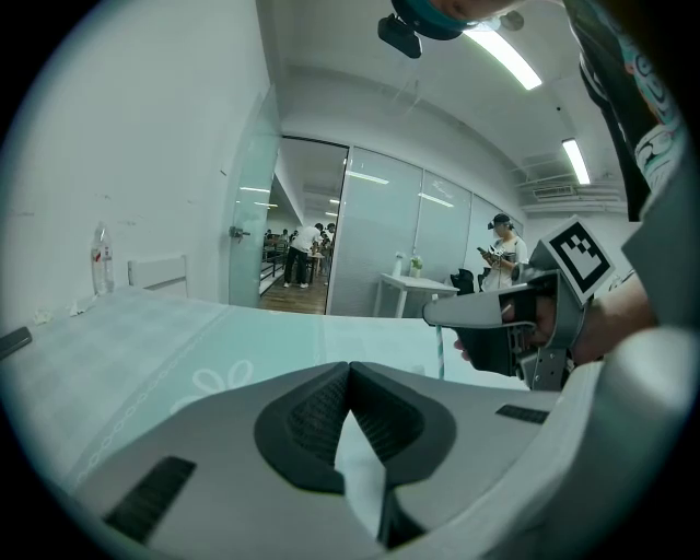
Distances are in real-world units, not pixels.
I'm wondering how far pixel [339, 241] is from pixel [214, 313].
Answer: 1.71 m
Pixel [347, 199] and pixel [485, 197]: which one is nearer to the camera?
Answer: pixel [347, 199]
Need depth of pixel [214, 313] from the camera.
Answer: 0.36 m
Guess how far pixel [435, 177] is from the lens.
Answer: 2.06 m
Check: pixel [305, 162] nearer than 1 m to camera? Answer yes or no.
Answer: no
For this image, determine the depth of pixel [333, 161].
Answer: 2.19 m
